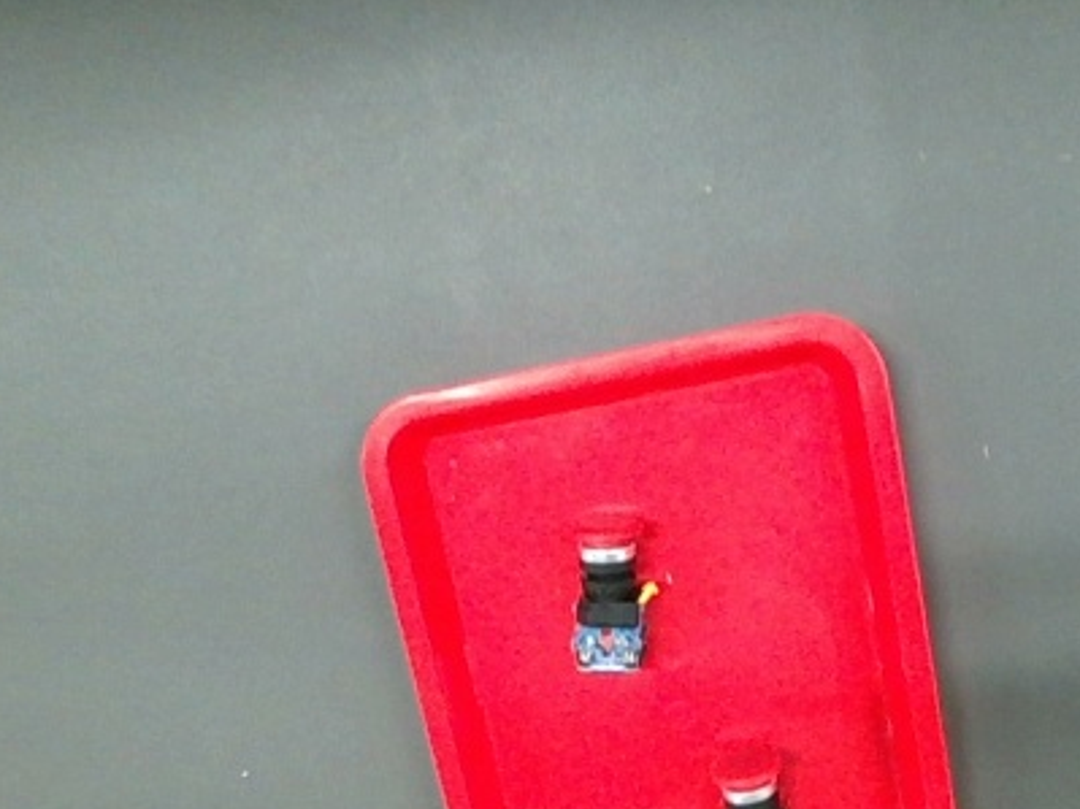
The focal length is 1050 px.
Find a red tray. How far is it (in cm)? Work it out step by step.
Pixel: (743, 439)
Opposite edges: (426, 716), (921, 613)
Size in the image = √((921 − 426)² + (716 − 613)²) = 506 px
True size ≈ 26.4 cm
Distance = focal length × true size / size in the image = 1050 × 26.4 / 506 = 54.8 cm
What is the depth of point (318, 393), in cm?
55.8
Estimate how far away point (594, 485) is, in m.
0.547
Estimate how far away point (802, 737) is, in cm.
56.1
